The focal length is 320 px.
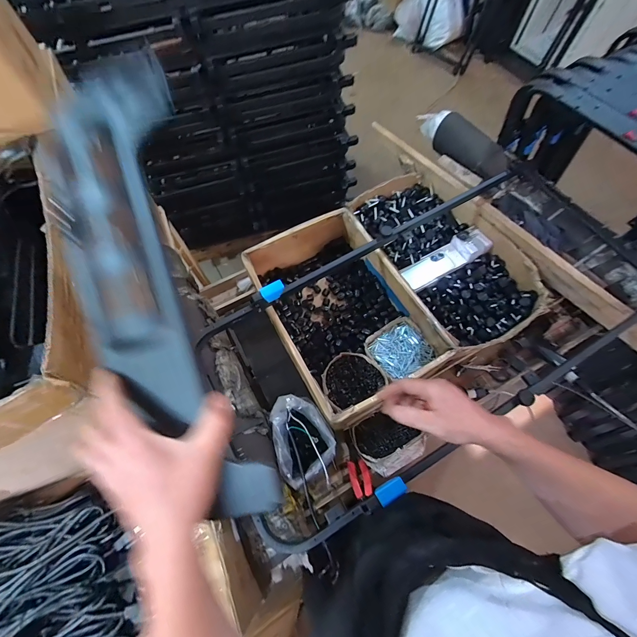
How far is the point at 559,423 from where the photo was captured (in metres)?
1.414

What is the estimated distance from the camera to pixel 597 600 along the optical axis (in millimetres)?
237

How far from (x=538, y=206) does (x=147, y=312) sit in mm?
1035

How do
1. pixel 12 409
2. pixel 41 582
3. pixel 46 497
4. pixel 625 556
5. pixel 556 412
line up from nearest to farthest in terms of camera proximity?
pixel 625 556, pixel 12 409, pixel 41 582, pixel 46 497, pixel 556 412

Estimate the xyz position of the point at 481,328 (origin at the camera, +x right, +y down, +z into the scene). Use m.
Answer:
(0.444, 0.026, 0.857)

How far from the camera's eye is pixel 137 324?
1.173ft

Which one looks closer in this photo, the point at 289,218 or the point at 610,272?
the point at 610,272

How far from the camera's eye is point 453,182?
3.120ft

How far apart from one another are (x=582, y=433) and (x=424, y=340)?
3.363 feet

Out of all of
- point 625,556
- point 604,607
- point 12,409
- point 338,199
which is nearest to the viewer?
point 604,607

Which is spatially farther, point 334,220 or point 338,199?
point 338,199

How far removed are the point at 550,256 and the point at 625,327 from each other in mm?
238

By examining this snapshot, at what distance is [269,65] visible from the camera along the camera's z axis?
1137 mm

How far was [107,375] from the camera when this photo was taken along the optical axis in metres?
0.338

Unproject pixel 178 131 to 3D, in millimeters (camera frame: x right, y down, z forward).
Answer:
(-541, -725, 1219)

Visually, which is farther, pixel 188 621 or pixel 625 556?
pixel 188 621

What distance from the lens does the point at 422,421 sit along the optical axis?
441mm

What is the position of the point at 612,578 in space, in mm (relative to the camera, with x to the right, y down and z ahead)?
(226, 200, 242)

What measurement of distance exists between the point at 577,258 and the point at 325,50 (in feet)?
3.599

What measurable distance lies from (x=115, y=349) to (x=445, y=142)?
1228 millimetres

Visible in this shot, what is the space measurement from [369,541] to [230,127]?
1418 mm

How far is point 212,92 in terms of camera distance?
1.119 metres

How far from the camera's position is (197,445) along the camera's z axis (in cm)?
31.4
